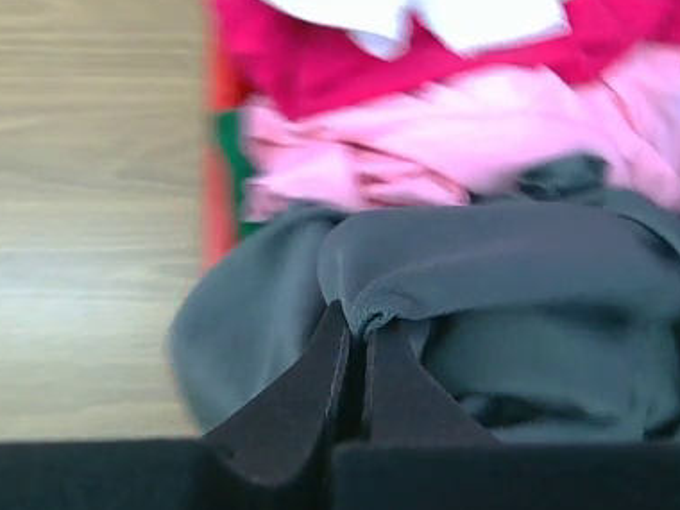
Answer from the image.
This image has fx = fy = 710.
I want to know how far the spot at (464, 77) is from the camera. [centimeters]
34
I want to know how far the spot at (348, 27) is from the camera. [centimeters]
32
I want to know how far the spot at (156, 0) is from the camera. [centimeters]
45
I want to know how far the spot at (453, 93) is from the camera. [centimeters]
33
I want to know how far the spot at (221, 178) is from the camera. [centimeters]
35
